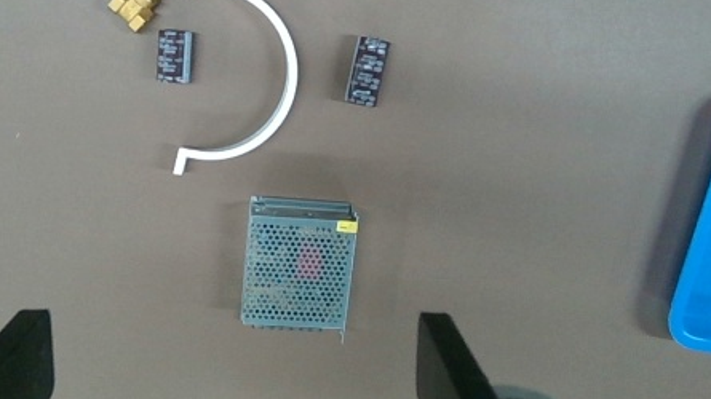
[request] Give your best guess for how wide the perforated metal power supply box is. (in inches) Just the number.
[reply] 4.0
